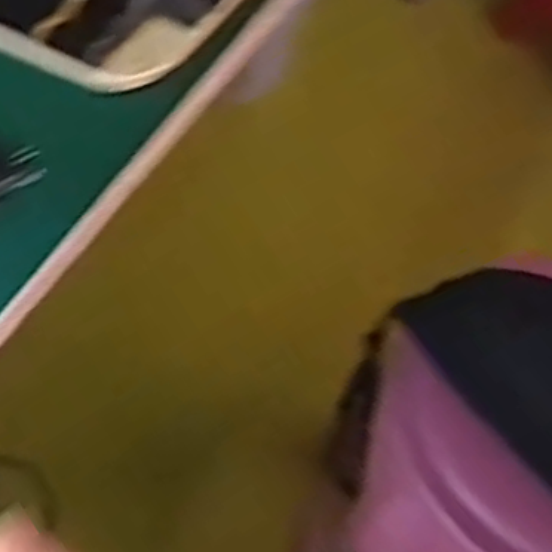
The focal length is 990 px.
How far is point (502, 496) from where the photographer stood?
77.4 centimetres

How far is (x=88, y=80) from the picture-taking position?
0.614 metres

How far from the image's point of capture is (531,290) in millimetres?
825

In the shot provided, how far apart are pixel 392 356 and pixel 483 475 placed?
0.377 ft

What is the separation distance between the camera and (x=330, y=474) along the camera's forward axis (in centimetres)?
107.8

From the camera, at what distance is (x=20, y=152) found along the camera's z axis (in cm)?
57.2

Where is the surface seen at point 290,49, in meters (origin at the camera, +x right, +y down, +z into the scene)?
(0.024, -0.363, 1.583)

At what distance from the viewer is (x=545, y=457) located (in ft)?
2.572

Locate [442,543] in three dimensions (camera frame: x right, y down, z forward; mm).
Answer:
(120, 195, 799)

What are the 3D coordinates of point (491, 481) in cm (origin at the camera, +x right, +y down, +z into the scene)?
(15.4, 14.6, 78.0)

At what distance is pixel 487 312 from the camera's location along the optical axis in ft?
2.690

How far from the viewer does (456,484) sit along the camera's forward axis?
0.778 m

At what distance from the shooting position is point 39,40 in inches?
23.89
